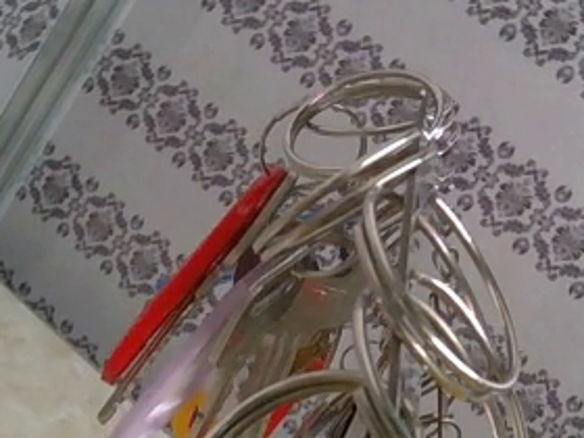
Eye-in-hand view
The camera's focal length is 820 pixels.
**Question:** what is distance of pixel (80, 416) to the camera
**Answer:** About 673 millimetres.

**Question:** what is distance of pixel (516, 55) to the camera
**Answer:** About 680 millimetres.

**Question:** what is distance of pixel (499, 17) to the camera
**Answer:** About 683 millimetres.

